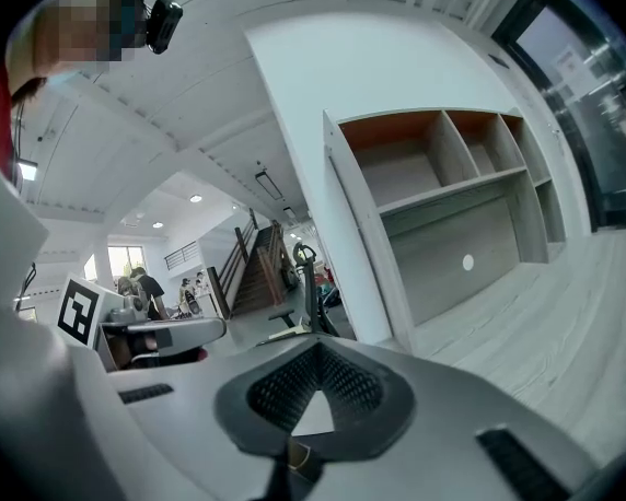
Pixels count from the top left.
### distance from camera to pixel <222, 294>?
~343.3 centimeters

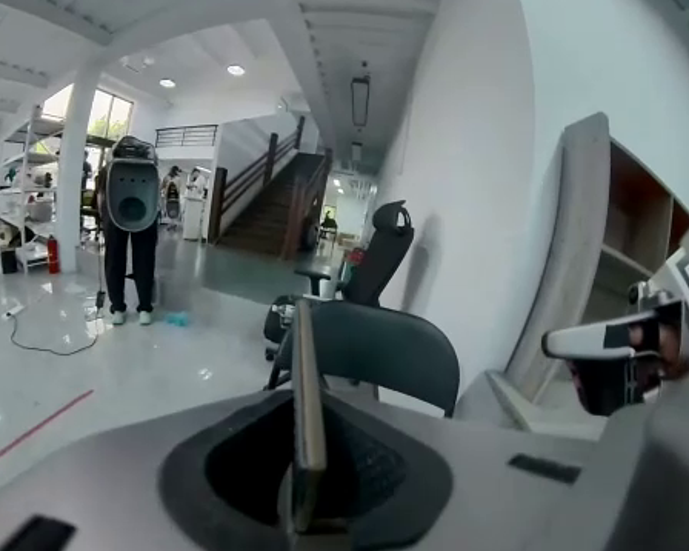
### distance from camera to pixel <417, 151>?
~162.9 centimeters

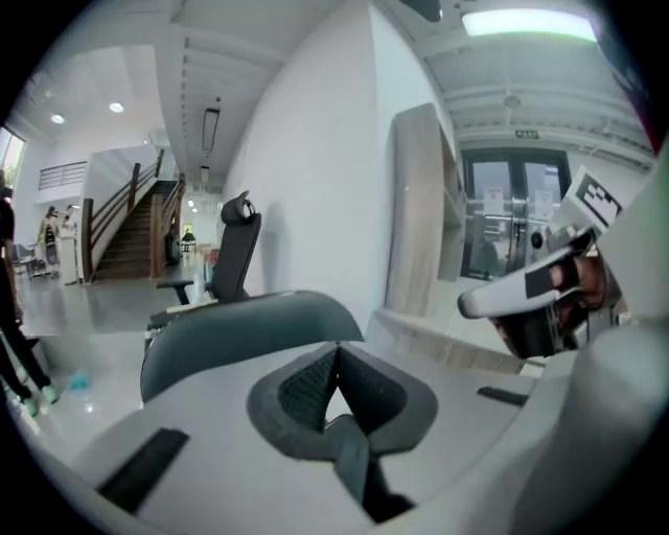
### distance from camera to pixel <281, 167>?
~74.7 centimeters

